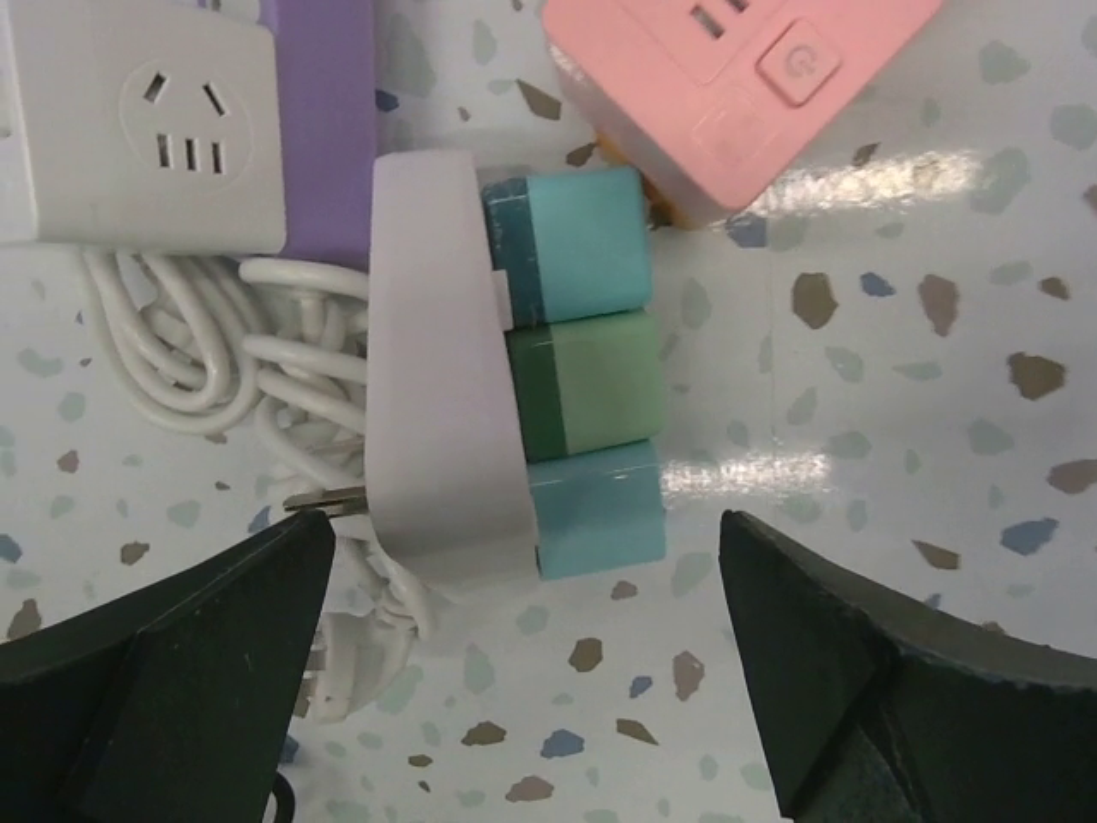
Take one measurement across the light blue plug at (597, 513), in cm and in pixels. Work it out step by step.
Actual size: about 3.8 cm
Edges: (587, 456), (608, 569)
Size in the image = sqrt((608 - 587)^2 + (569 - 456)^2) = 115 px
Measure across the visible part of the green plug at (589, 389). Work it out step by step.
Actual size: about 4.0 cm
Edges: (578, 321), (599, 449)
Size in the image = sqrt((599 - 578)^2 + (449 - 321)^2) = 130 px
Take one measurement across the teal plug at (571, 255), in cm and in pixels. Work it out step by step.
Actual size: about 4.1 cm
Edges: (559, 173), (581, 319)
Size in the image = sqrt((581 - 559)^2 + (319 - 173)^2) = 148 px
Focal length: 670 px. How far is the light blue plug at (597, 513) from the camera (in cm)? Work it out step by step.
Depth = focal length * actual size / size in the image = 670 * 3.8 / 115 = 22.1 cm
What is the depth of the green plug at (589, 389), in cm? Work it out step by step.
Depth = focal length * actual size / size in the image = 670 * 4.0 / 130 = 20.6 cm
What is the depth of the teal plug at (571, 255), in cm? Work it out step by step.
Depth = focal length * actual size / size in the image = 670 * 4.1 / 148 = 18.6 cm
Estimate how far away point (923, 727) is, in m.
0.070
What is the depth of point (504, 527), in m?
0.130
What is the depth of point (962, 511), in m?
0.232
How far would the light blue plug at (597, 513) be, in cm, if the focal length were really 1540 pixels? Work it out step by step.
Depth = focal length * actual size / size in the image = 1540 * 3.8 / 115 = 50.9 cm
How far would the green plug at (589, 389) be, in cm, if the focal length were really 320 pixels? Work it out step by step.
Depth = focal length * actual size / size in the image = 320 * 4.0 / 130 = 9.8 cm
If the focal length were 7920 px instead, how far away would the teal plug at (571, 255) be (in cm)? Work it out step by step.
Depth = focal length * actual size / size in the image = 7920 * 4.1 / 148 = 219.4 cm
